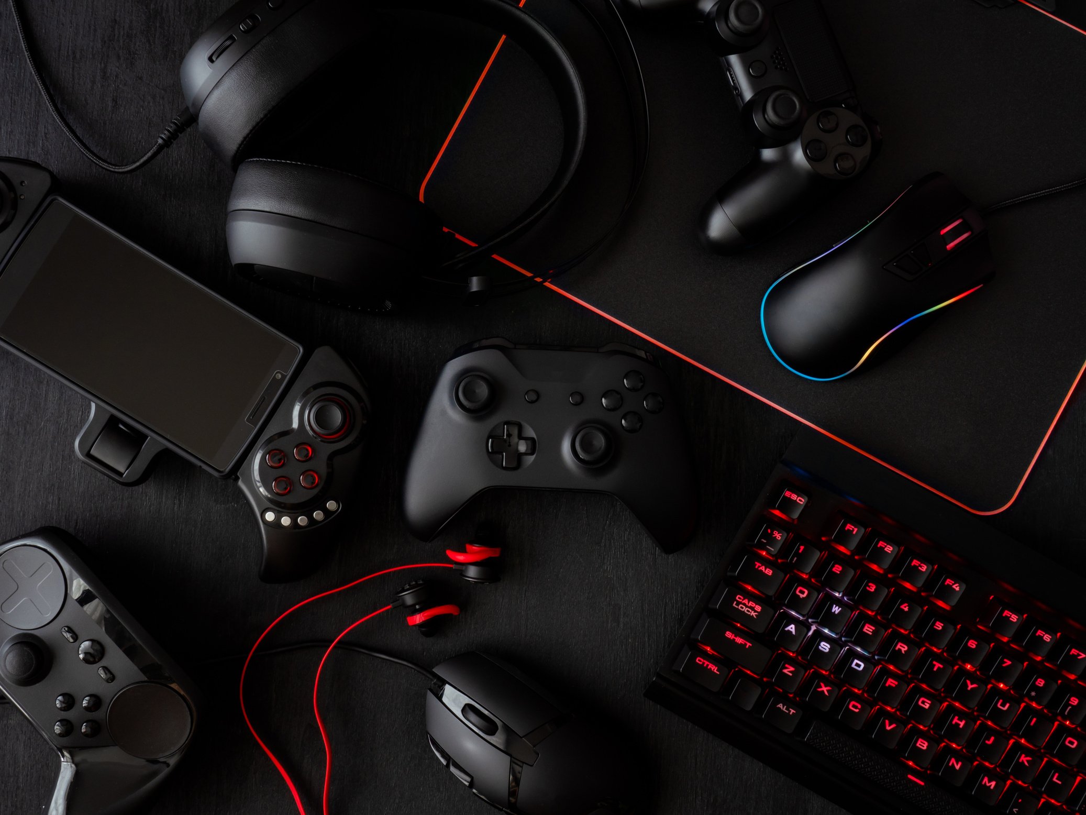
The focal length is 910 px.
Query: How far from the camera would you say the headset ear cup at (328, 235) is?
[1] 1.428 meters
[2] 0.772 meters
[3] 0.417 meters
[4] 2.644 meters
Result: 3
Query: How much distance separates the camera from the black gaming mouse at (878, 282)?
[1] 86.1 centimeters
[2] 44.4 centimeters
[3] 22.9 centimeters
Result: 2
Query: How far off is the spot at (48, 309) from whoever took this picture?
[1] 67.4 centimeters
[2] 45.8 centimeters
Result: 2
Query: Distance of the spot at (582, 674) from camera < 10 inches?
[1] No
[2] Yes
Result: 1
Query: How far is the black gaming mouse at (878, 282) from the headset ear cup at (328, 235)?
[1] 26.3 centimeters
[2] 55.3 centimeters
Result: 1
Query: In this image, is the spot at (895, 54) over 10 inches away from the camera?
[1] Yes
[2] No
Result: 1
